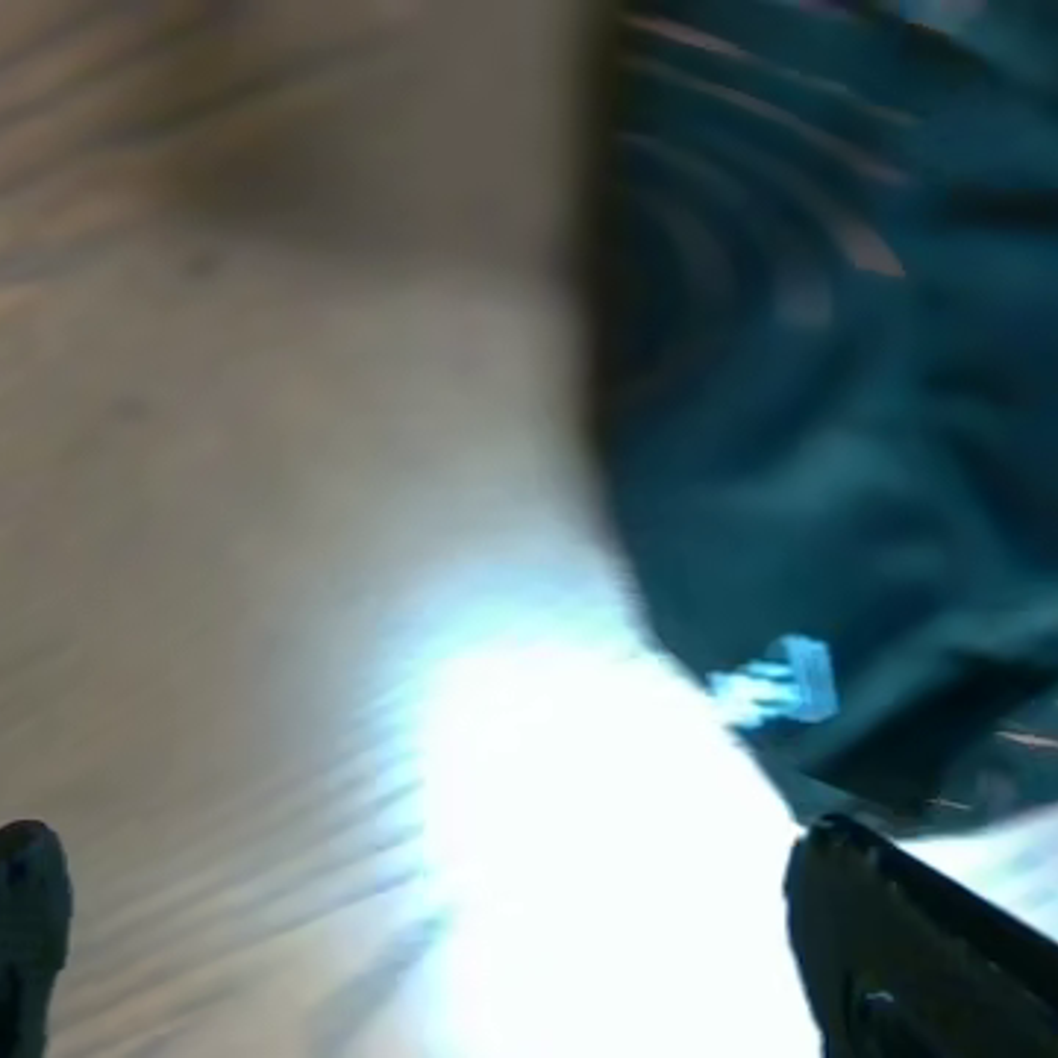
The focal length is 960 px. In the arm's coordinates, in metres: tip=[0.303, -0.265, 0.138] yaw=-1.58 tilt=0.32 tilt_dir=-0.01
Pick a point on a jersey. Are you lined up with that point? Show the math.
Jersey: pixel (953, 442)
Going straight down, the gripper lands at: (426, 589)
Gap right in the image ~ 0.125 m
Gap up in the image ~ 0.038 m
Image right, in the arm's axes = (cos(yaw), sin(yaw)) = (cos(-1.58), sin(-1.58)) = (-0.009, -1.000)
Image up, in the arm's axes = (-sin(yaw), cos(yaw)) = (1.000, -0.009)
Move = gap right * image right + gap up * image up = 0.125 * (-0.009, -1.000) + 0.038 * (1.000, -0.009) = (0.037, -0.125) m
Goal = tip + move = (0.303, -0.265) + (0.037, -0.125) = (0.340, -0.390) m
Length of the move = sqrt(0.037**2 + (-0.125)**2) = 0.130 m
Lined up (within 0.02 m)? 0.130 >= 0.02, so no
